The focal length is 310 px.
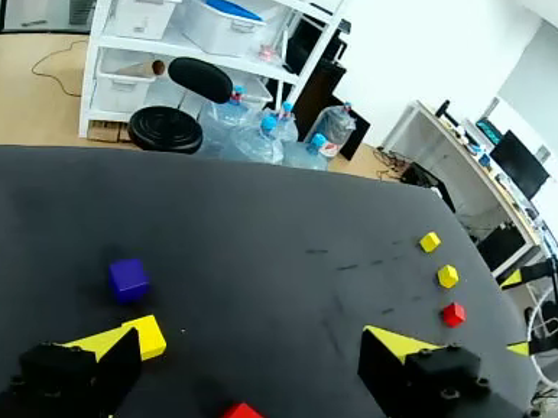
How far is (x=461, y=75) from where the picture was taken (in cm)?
257.8

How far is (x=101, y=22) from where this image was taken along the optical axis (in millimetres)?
960

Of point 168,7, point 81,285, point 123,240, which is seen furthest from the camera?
point 168,7

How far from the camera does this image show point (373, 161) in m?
2.78

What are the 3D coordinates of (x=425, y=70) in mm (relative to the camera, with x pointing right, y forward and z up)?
(1445, 2486, 1338)

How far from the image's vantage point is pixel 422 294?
1.595 feet

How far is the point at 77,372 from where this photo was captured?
0.179 feet

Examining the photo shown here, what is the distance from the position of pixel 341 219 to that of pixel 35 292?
459 mm

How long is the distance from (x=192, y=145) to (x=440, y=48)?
8.467 feet

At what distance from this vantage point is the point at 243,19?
1196mm

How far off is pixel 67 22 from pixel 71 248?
3213mm

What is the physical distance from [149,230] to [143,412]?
0.653 ft

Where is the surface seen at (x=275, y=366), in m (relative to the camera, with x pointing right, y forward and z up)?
(-0.001, 0.282, -0.161)

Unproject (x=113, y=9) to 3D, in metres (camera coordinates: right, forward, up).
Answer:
(-0.720, 1.009, 0.922)

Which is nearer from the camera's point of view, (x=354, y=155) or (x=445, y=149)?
(x=354, y=155)

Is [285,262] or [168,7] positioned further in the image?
[168,7]

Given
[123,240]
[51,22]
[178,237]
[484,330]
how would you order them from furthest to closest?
[51,22] → [484,330] → [178,237] → [123,240]

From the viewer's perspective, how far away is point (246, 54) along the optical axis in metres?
1.50

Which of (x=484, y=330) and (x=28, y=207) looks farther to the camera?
(x=484, y=330)

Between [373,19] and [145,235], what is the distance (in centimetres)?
253.2

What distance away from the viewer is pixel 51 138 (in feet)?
4.06

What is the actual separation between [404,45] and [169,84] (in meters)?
2.06

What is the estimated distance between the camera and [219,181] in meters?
0.44
